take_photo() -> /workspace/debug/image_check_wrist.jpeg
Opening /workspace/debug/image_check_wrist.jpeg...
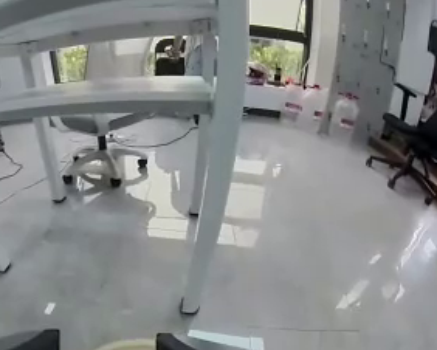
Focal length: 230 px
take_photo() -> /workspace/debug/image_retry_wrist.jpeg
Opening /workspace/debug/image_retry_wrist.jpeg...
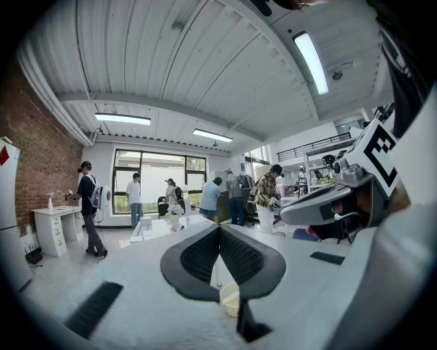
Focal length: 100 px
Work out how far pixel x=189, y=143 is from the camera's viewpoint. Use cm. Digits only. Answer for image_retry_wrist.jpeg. 372.8
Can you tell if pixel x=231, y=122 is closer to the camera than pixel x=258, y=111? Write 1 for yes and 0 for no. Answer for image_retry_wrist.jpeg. 0
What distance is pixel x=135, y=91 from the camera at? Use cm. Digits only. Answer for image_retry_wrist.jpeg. 127.9
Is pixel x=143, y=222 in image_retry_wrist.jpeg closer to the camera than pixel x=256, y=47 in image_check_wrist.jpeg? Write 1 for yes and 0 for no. 1
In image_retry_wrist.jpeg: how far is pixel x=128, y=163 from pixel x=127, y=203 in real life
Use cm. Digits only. 135.8
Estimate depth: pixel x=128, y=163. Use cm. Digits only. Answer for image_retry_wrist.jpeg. 286.9
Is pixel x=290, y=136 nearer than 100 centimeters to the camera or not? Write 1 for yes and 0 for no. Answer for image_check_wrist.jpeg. 0
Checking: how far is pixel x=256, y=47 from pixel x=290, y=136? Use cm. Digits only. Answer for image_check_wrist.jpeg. 147.7
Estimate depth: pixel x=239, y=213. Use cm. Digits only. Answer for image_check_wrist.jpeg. 116.8
